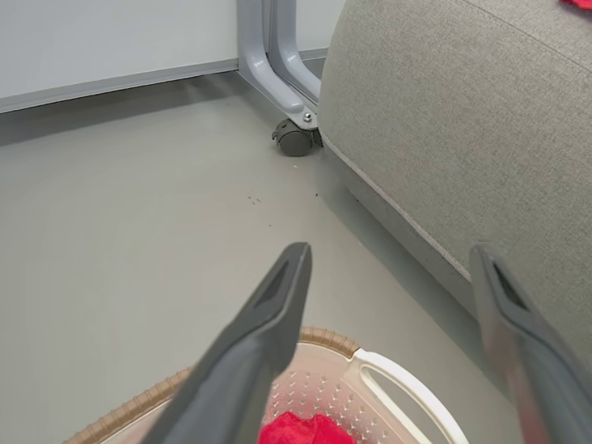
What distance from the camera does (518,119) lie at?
290 millimetres

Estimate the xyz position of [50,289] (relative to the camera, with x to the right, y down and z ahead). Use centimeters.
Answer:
(-26.4, 7.4, 48.2)

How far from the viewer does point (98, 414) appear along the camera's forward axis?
39.4 cm

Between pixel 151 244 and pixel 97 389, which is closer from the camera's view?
pixel 97 389

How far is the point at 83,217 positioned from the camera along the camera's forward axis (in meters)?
0.56

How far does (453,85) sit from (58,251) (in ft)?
1.56

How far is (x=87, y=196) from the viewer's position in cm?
58.3

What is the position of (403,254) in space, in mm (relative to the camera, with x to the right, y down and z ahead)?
(154, 46, 548)

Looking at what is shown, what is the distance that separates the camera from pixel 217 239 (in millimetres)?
546

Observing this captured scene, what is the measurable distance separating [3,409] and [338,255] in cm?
37.3

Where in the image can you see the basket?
[418, 409]

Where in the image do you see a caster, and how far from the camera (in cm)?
(295, 137), 65.8 cm

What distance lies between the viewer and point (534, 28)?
29.0 centimetres

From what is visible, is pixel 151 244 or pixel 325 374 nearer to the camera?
pixel 325 374

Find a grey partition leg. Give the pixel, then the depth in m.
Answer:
(274, 52), 0.733 m

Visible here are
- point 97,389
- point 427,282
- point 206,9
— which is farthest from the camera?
point 206,9

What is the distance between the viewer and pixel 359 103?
439 mm

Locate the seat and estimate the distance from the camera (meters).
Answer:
(589,158), 0.253 meters

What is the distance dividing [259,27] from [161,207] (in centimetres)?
34.3

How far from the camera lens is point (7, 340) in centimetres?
44.0

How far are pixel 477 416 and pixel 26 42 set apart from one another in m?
0.70
